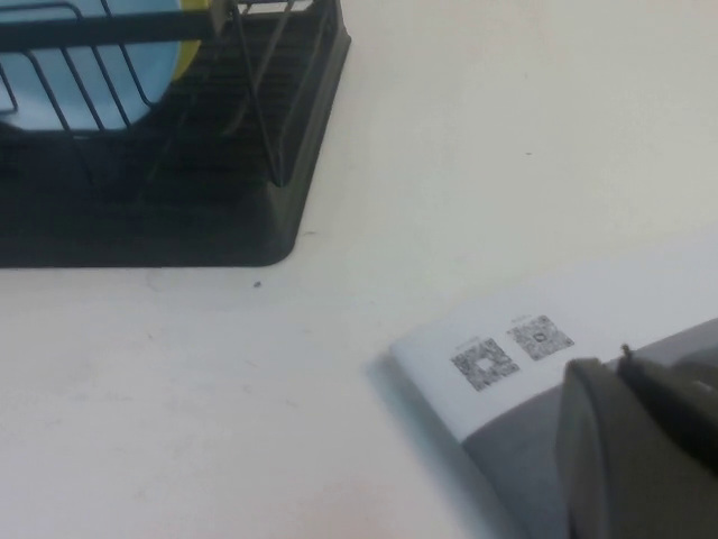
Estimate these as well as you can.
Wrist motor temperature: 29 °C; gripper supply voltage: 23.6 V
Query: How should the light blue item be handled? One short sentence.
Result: Grip it gently by the rim and lift it straight up to clear the wires.
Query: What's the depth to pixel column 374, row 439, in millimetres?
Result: about 272 mm
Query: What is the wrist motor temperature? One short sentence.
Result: The wrist motor temperature is 29 °C.
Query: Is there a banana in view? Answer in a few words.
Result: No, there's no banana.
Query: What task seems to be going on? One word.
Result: Dishes
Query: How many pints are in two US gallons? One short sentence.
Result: There are 16 US pints in two US gallons.
